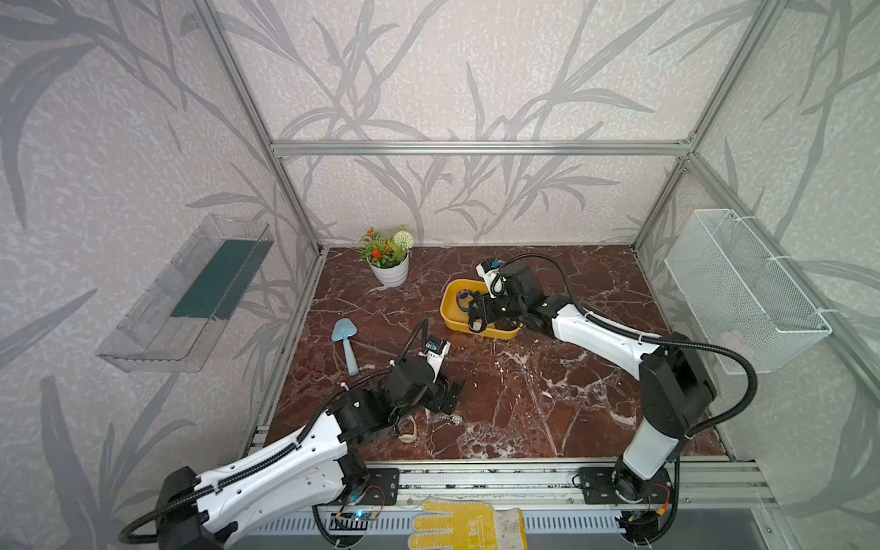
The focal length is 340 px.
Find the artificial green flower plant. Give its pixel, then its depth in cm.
(382, 252), 100.5 cm
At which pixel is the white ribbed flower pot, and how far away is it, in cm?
(395, 275), 106.4 cm
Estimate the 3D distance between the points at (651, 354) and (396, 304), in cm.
76.4
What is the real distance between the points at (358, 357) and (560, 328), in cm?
59.7
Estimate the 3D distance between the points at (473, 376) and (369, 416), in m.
0.434
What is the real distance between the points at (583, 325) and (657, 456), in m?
0.251
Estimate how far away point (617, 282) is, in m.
1.131
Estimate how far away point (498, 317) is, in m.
0.784
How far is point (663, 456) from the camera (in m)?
0.565
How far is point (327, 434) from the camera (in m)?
0.501
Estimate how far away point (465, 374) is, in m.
0.923
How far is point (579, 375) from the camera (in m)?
0.931
